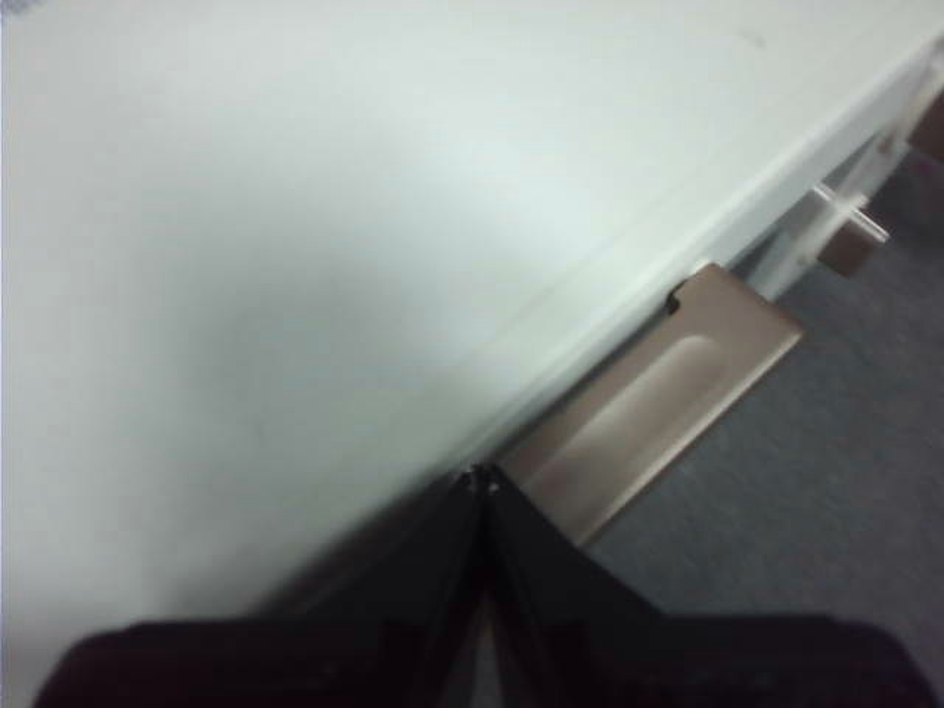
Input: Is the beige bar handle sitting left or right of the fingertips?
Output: Right, I think.
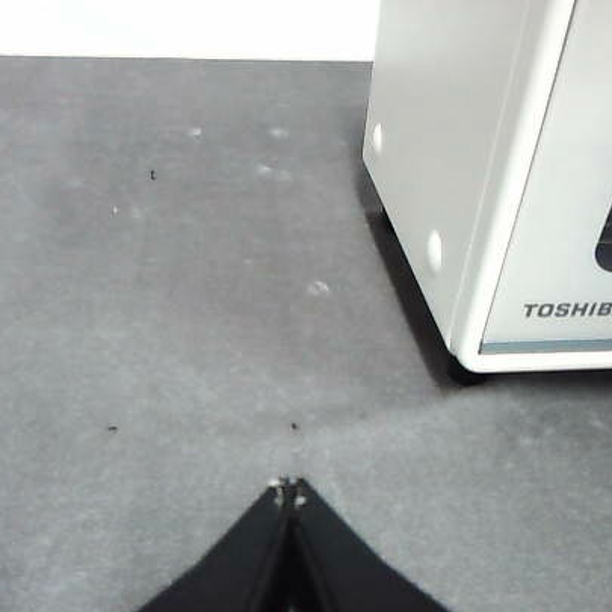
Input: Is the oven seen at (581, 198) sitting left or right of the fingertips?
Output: Right, I think.
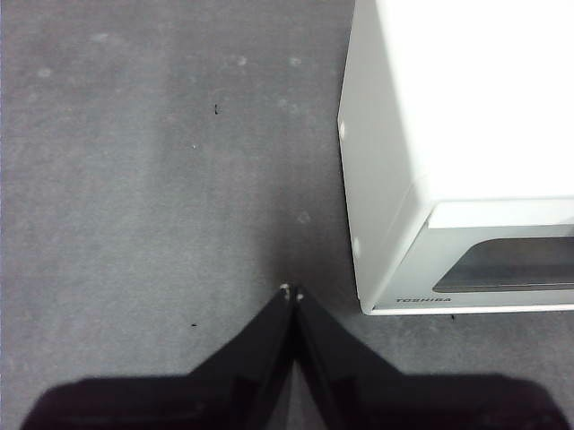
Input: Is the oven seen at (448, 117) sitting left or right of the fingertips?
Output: Right, I think.
